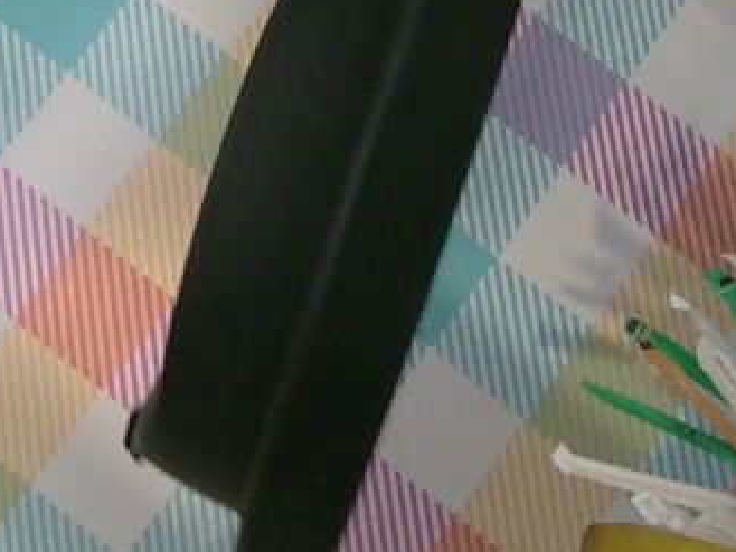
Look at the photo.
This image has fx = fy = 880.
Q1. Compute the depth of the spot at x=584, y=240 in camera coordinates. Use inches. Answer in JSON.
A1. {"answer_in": 27.8}

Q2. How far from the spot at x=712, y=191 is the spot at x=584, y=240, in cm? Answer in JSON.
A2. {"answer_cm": 11.0}

